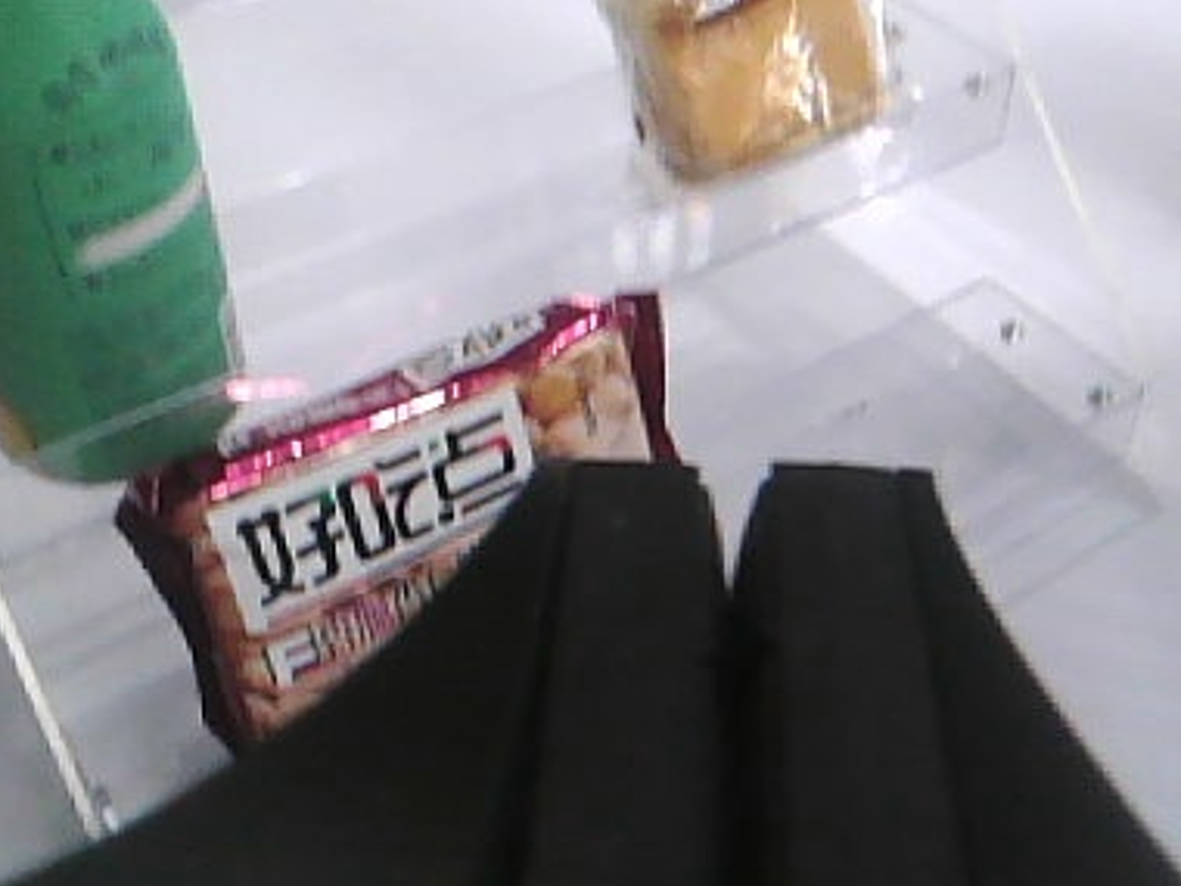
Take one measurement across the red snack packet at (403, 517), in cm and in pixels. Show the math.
Physical span: about 13.1 cm
Edges: (177, 618), (659, 403)
Span in pixels = sqrt((659 - 177)^2 + (618 - 403)^2) = 528 px
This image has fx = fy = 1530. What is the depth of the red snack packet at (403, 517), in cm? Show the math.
Distance = focal length * physical span / span in pixels = 1530 * 13.1 / 528 = 38.0 cm
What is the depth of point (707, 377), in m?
0.57
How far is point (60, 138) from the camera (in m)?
0.33
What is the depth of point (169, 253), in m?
0.36
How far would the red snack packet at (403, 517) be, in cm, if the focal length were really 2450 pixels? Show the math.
Distance = focal length * physical span / span in pixels = 2450 * 13.1 / 528 = 60.8 cm
